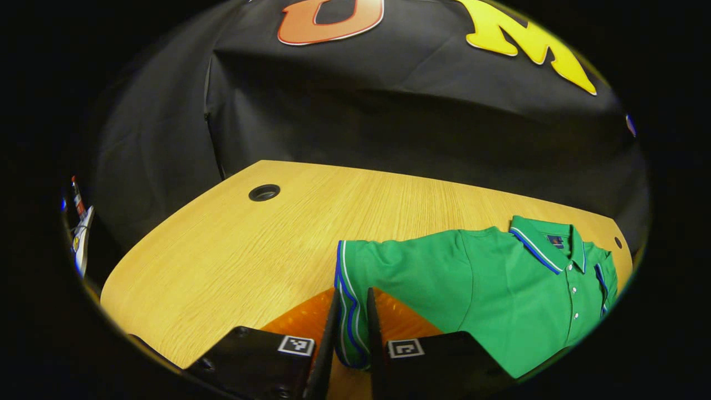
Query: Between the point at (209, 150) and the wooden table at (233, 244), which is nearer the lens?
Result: wooden table at (233, 244)
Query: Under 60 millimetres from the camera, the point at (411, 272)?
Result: No.
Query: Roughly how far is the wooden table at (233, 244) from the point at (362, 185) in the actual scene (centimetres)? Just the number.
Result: 21.9
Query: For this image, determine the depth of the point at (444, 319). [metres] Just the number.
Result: 0.097
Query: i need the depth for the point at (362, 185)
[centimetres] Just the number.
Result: 29.7
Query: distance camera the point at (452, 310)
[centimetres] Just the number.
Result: 10.2
